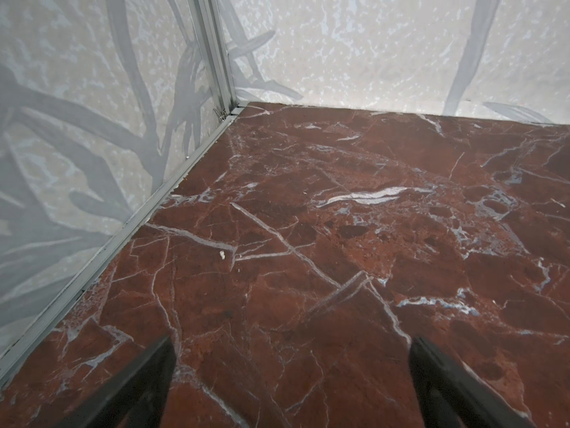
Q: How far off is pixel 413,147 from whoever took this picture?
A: approximately 30.1 cm
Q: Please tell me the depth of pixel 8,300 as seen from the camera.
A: approximately 22.6 cm
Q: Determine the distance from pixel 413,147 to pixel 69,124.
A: approximately 38.7 cm
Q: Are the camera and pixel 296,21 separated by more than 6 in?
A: yes
